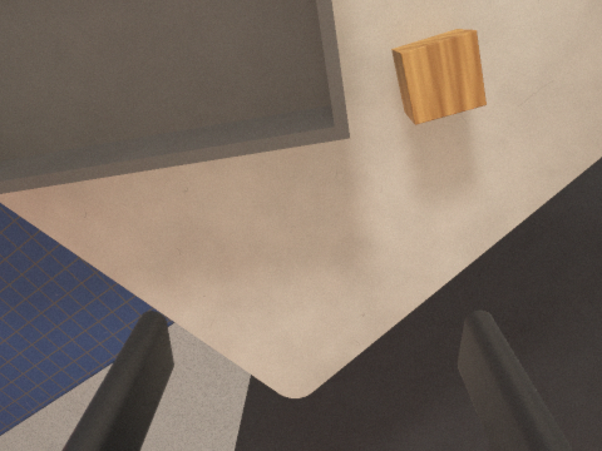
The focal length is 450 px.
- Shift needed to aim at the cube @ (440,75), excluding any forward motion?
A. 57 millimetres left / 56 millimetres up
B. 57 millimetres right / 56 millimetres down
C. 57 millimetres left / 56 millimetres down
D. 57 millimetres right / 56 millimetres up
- D. 57 millimetres right / 56 millimetres up
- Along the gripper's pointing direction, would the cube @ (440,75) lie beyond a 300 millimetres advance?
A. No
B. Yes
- A. No
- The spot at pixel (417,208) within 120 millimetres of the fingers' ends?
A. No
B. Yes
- A. No
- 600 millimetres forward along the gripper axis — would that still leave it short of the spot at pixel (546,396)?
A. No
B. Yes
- A. No
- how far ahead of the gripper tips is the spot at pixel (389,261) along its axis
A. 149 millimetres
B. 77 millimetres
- A. 149 millimetres
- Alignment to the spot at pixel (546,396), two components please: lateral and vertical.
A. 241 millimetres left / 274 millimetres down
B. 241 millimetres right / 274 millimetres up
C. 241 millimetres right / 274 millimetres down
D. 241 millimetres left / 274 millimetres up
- C. 241 millimetres right / 274 millimetres down
